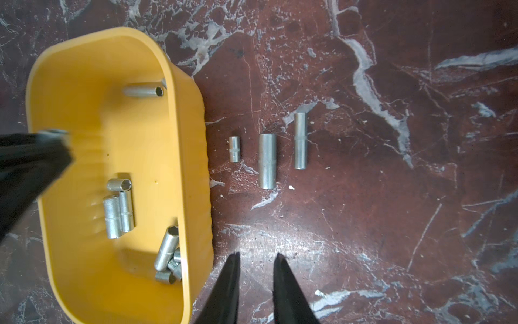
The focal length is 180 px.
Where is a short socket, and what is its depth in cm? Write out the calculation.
Pixel: (110, 201)
Endpoints: (109, 196), (116, 237)
Apparent span = √((116 - 109)² + (237 - 196)²) = 42 px
Actual span ≈ 4.8 cm
Distance = focal length × actual span / apparent span = 180 × 4.8 / 42 = 20.6 cm
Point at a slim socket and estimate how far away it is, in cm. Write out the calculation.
Pixel: (170, 242)
Endpoints: (159, 270), (175, 226)
Apparent span = √((175 - 159)² + (270 - 226)²) = 47 px
Actual span ≈ 5.1 cm
Distance = focal length × actual span / apparent span = 180 × 5.1 / 47 = 19.5 cm
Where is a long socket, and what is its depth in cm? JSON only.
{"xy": [267, 138], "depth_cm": 16.6}
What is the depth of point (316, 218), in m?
0.175
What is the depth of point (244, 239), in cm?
19.6
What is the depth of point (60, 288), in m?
0.185
